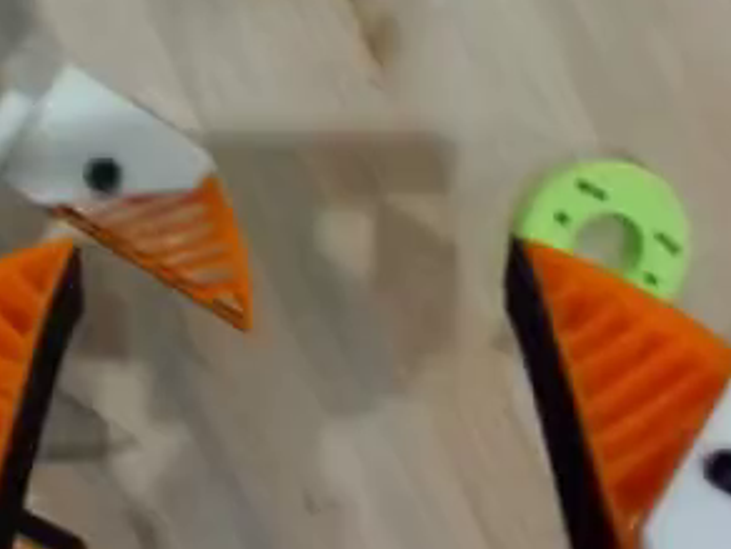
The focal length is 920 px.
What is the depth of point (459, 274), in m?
0.471
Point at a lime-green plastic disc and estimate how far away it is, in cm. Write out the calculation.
Pixel: (599, 189)
Opposite edges: (544, 185), (688, 249)
Span in pixels = √((688 - 544)² + (249 - 185)²) = 158 px
Actual span ≈ 8.1 cm
Depth = focal length · actual span / span in pixels = 920 · 8.1 / 158 = 47.2 cm
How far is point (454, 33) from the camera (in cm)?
45.8
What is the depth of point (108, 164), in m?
0.277
